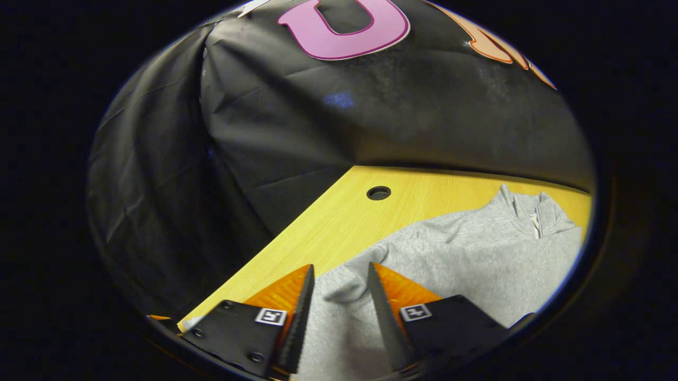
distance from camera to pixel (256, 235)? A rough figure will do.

Approximately 58cm.

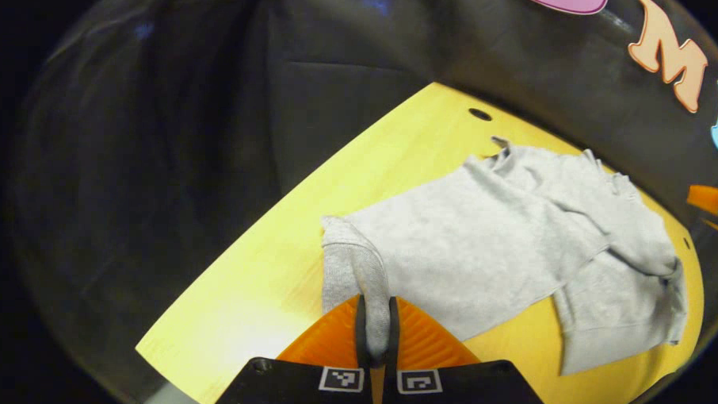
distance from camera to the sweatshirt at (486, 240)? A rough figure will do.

Approximately 20cm.

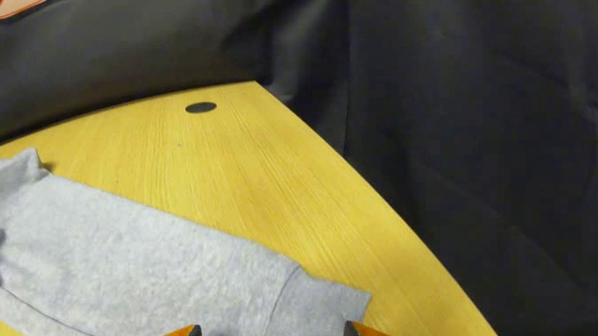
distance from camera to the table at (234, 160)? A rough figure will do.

Approximately 36cm.

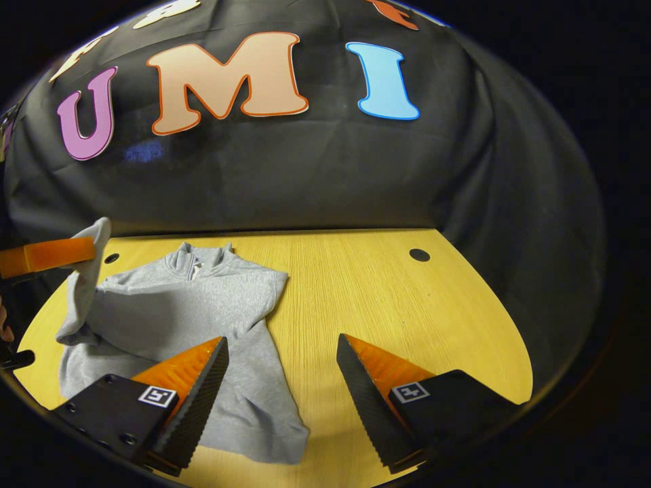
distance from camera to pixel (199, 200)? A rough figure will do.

Approximately 48cm.

